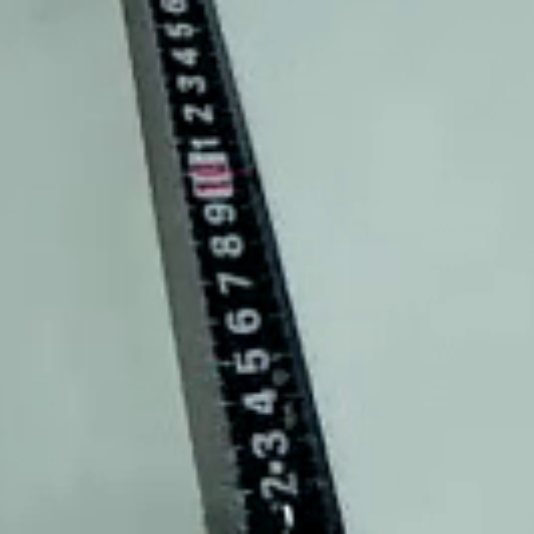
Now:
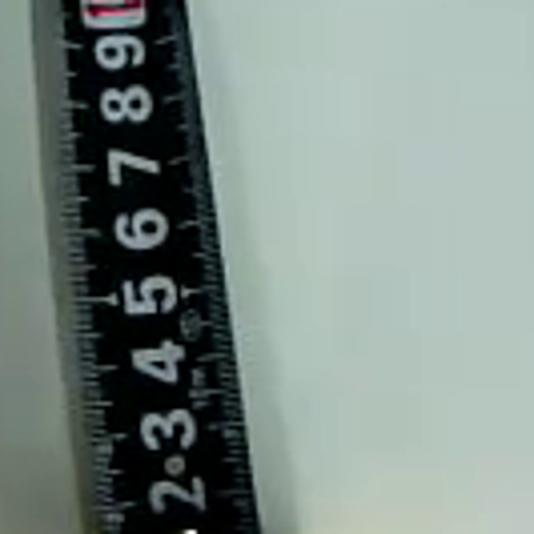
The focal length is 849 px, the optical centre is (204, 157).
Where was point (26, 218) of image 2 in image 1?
[139, 304]
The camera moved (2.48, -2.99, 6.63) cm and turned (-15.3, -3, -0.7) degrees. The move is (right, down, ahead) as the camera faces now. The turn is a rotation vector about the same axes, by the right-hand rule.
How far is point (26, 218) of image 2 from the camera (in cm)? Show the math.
In image 1: (139, 304)
Lens distortion: small
With the camera's turn undone = (139, 304) rotated by (15.3, 3, 0.7) degrees = (184, 75)
Shift in x = 184 - 26 = 158 px
Pixels from centre = 184 - 204 = -20 px
Depth = (focal length * move right - pixels from centre * move ahead) / shift = (849 * 2.48 - (-20) * 6.63) / 158 = (2105.52 - (-132.6)) / 158 = 2238.12 / 158 = 14.2 cm
